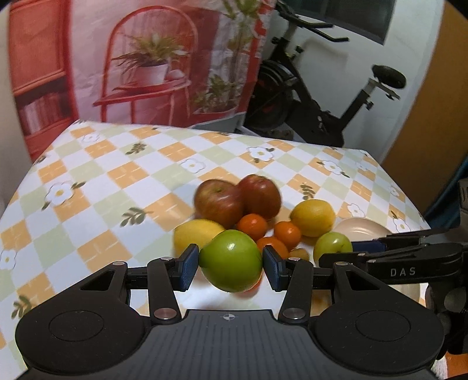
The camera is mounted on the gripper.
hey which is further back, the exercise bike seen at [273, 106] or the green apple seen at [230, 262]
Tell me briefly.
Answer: The exercise bike, I'd say.
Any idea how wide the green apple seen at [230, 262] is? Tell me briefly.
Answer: Somewhere near 4.1 centimetres.
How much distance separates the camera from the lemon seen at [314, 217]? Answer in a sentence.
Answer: The depth is 28.2 centimetres.
